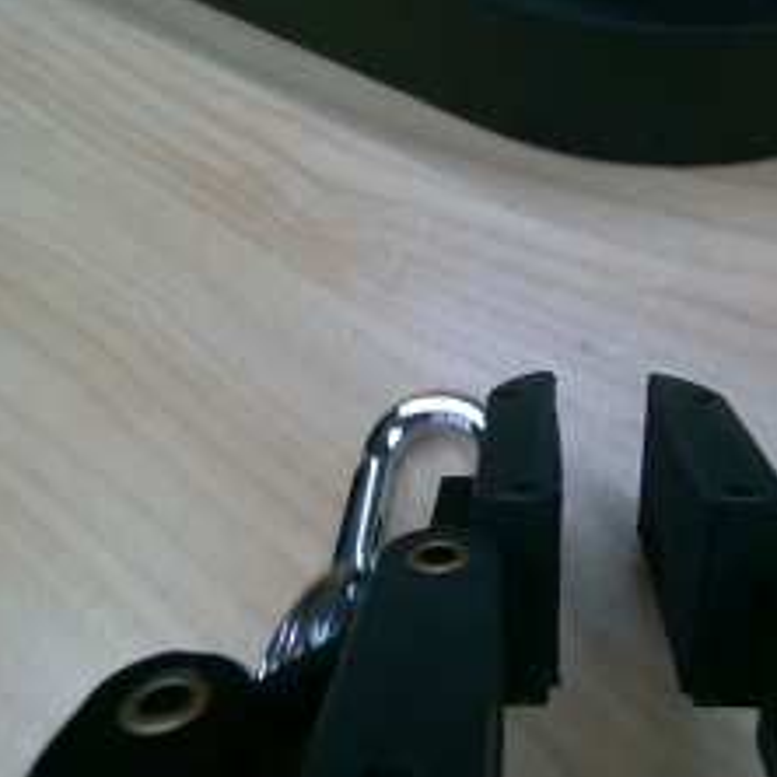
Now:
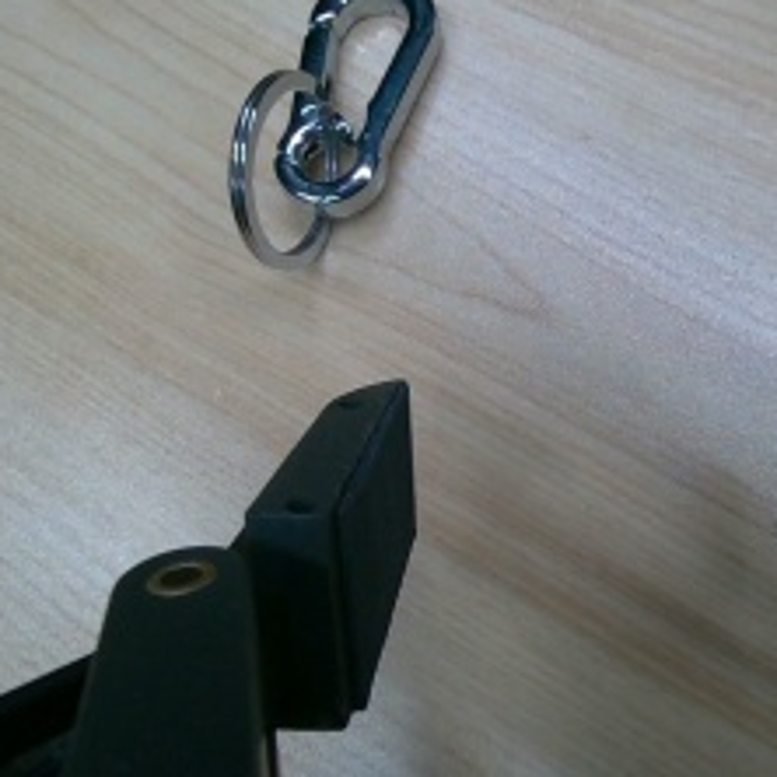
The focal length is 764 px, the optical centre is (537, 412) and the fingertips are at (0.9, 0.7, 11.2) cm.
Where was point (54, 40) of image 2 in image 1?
[72, 435]
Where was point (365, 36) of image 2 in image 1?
[426, 459]
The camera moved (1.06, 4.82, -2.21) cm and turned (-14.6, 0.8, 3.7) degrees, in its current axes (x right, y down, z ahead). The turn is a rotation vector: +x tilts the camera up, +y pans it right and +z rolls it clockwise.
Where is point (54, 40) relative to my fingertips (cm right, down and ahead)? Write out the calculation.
In image 1: (72, 435)
Lens distortion: small
Corrected for the turn = (72, 435) rotated by (14.6, -0.8, -3.7) degrees = (44, 269)
Parallax in y = 269 - 40 = 229 px
Pixels from centre = 269 - 412 = -143 px
Depth = (focal length · move down - pixels from centre · move ahead) / parallax = (764 · 4.82 - (-143) · (-2.21)) / 229 = (3682.48 - 316.03) / 229 = 3366.45 / 229 = 14.7 cm
Right of the camera ≈ -9.4 cm
Down from the camera ≈ -7.3 cm
Offset = (right, down, depth) - fingertips = (-9.4, -7.3, 14.7) - (0.9, 0.7, 11.2) = (-10.3, -8.0, 3.5) cm
Between the fingers? no
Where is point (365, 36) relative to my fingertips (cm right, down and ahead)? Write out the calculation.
In image 1: (426, 459)
Lens distortion: small
Corrected for the turn = (426, 459) rotated by (14.6, -0.8, -3.7) degrees = (410, 270)
Parallax in y = 270 - 36 = 234 px
Pixels from centre = 270 - 412 = -142 px
Depth = (focal length · move down - pixels from centre · move ahead) / parallax = (764 · 4.82 - (-142) · (-2.21)) / 234 = (3682.48 - 313.82) / 234 = 3368.66 / 234 = 14.4 cm
Right of the camera = (x - centre x) · depth / focal length = (365 - 537) · 14.4 / 764 = -3.2 cm
Down from the camera = (y - centre y) · depth / focal length = (36 - 412) · 14.4 / 764 = -7.1 cm
Offset = (right, down, depth) - fingertips = (-3.2, -7.1, 14.4) - (0.9, 0.7, 11.2) = (-4.1, -7.8, 3.2) cm
Between the fingers? no
